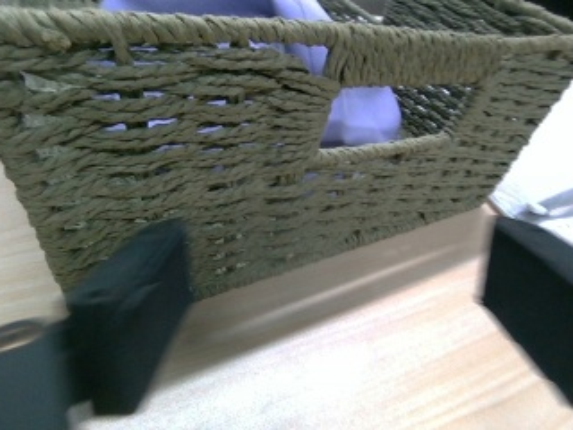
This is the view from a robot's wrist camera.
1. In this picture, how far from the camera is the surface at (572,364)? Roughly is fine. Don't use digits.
Seven centimetres
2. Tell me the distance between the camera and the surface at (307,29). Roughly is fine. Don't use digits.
Eleven centimetres
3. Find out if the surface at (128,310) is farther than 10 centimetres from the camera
No
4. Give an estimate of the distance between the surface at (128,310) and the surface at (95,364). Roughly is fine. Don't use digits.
One centimetre
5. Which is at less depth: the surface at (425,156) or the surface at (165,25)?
The surface at (165,25)
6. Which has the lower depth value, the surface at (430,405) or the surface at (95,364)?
The surface at (95,364)
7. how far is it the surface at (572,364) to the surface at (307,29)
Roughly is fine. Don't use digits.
Ten centimetres
